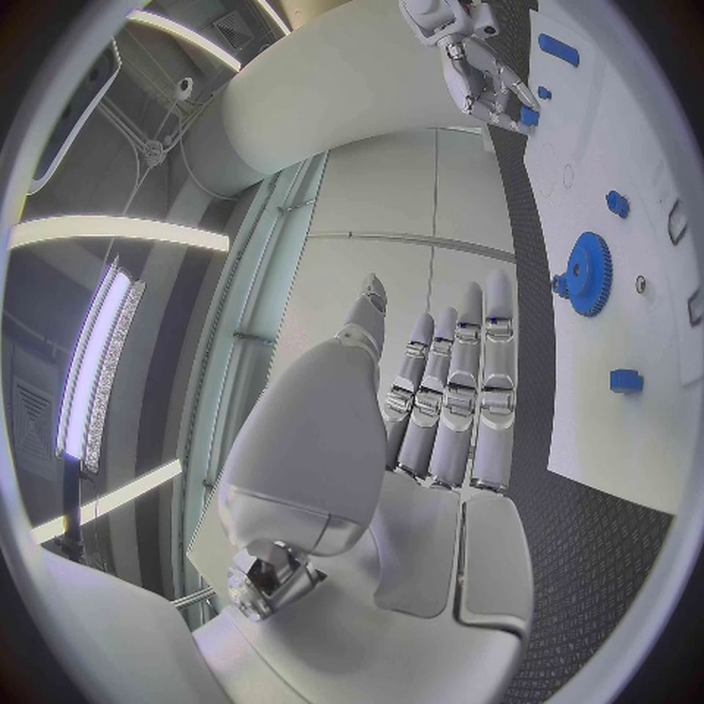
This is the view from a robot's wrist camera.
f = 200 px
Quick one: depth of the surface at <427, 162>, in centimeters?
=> Depth: 106.6 centimeters.
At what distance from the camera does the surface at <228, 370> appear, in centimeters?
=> The camera is 174.1 centimeters from the surface at <228, 370>.
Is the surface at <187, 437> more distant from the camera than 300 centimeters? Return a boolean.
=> False
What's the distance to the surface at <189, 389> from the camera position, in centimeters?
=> Estimated at 138.7 centimeters.
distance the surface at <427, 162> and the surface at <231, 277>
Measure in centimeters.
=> ~186.3 centimeters
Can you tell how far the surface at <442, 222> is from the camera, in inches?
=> Estimated at 38.3 inches.
